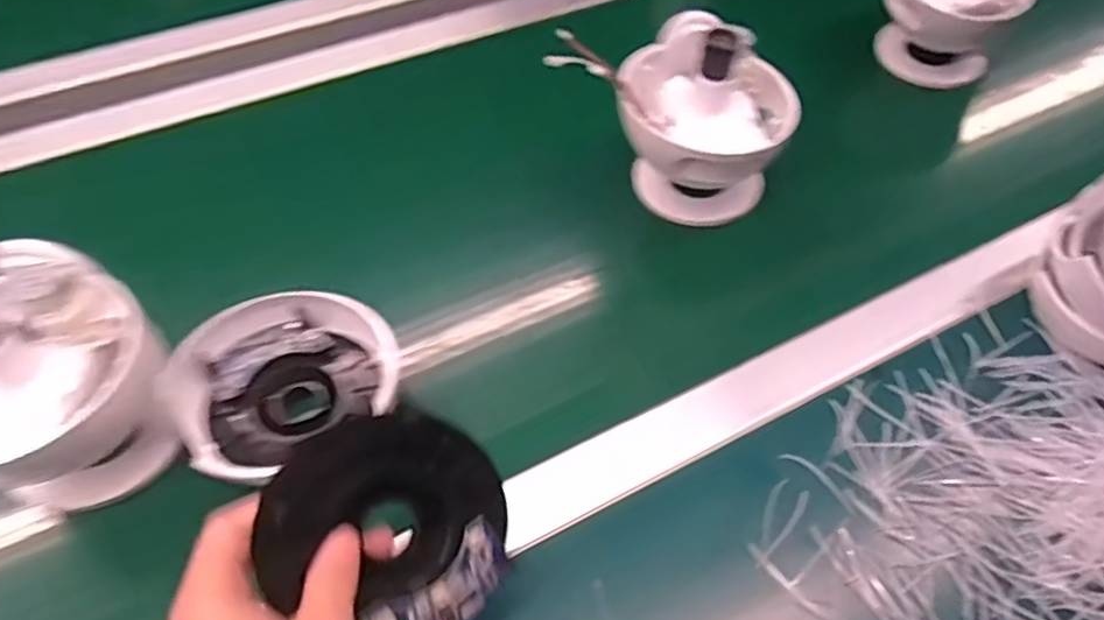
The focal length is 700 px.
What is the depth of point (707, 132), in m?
0.44
